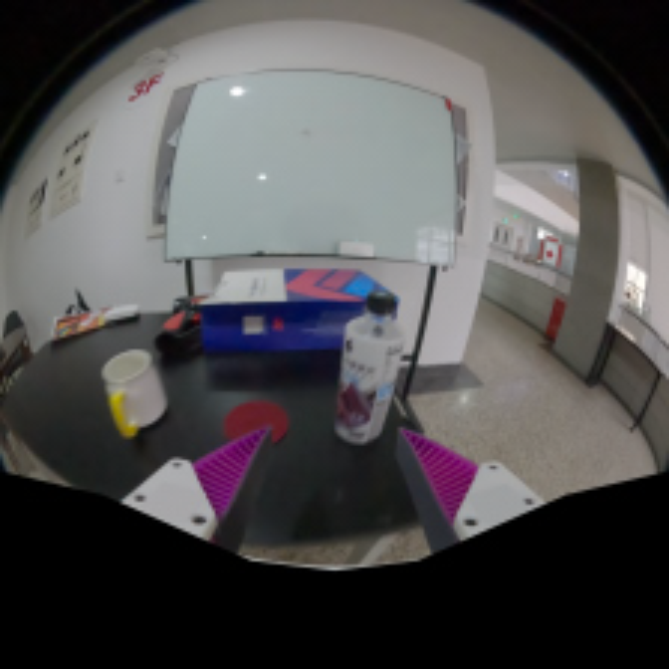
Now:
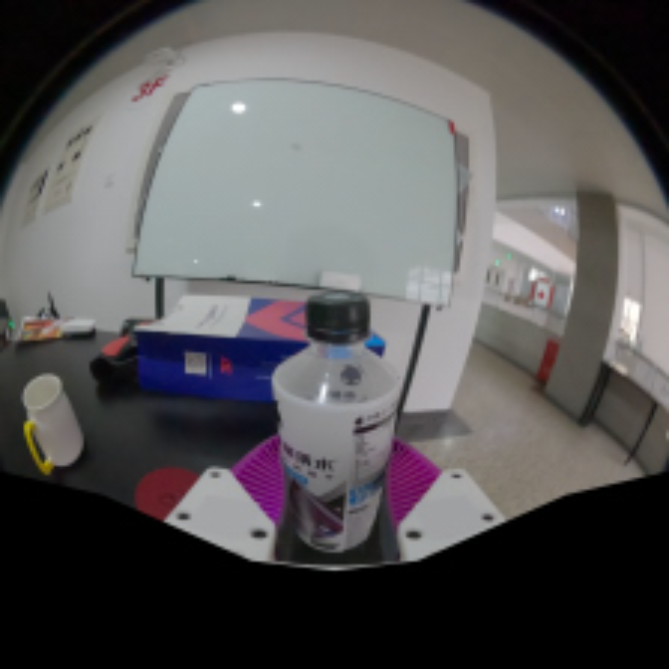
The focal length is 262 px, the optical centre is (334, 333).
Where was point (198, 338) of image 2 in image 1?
[255, 305]
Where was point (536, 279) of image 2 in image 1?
[544, 238]
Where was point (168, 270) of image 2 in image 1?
[200, 251]
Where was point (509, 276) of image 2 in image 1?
[517, 234]
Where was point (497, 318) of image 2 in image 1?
[505, 275]
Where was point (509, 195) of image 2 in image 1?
[511, 158]
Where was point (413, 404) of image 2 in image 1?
[426, 358]
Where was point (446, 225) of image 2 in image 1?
[447, 194]
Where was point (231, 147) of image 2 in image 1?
[245, 137]
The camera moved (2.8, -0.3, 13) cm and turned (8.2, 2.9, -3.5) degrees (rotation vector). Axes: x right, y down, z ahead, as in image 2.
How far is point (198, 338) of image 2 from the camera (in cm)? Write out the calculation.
Match in image 1: (255, 305)
Lens distortion: too large to triangulate
Depth ≈ 35.6 cm
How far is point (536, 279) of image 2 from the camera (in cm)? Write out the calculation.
Match in image 1: (544, 238)
Lens distortion: too large to triangulate
Depth ≈ 358.7 cm
